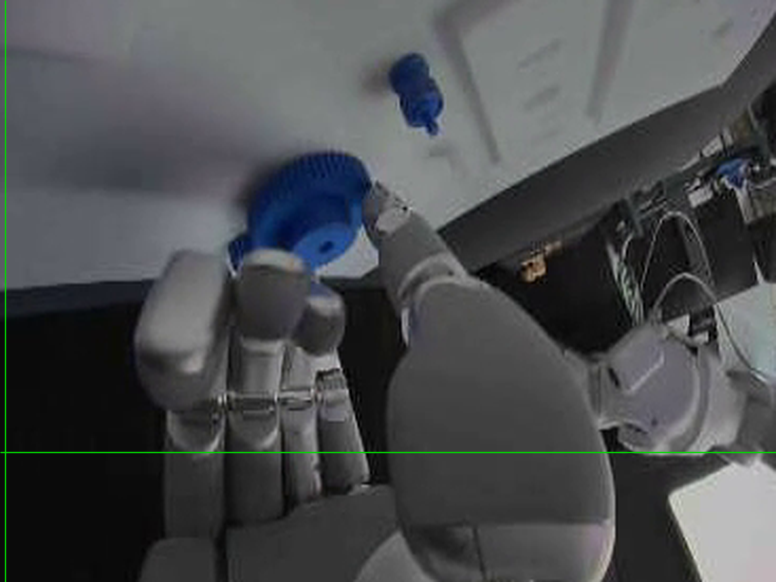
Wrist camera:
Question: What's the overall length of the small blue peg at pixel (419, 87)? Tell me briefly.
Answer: Approximately 2.3 cm.

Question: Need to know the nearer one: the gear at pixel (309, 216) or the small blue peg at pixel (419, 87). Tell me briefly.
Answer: The closer one is the small blue peg.

